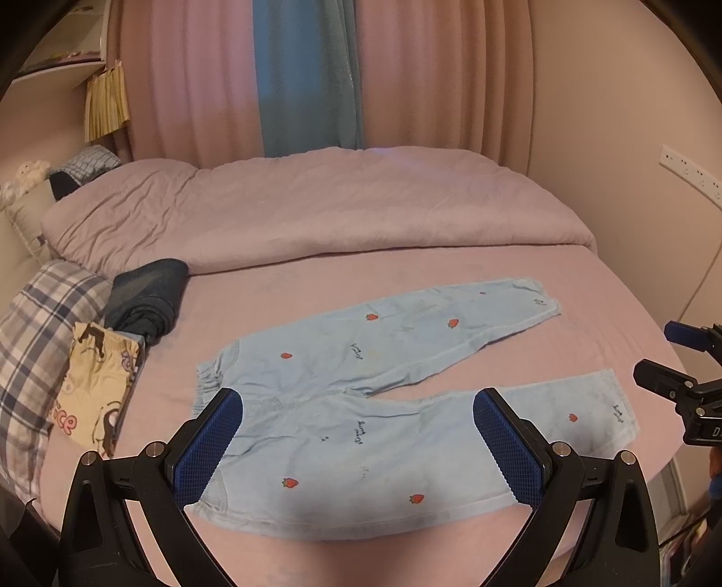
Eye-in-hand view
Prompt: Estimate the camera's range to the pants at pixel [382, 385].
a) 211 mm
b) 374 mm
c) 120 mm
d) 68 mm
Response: b

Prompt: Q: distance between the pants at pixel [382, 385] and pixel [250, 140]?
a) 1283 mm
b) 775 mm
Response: a

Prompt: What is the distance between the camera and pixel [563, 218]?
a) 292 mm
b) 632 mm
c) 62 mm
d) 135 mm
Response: b

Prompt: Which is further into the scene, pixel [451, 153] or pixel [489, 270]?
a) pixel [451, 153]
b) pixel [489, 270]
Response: a

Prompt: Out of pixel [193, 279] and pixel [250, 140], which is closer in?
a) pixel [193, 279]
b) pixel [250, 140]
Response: a

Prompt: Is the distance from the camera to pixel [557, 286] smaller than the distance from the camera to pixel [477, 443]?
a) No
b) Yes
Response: a

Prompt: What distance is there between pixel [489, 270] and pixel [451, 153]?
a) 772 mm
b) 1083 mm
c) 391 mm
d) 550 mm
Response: a

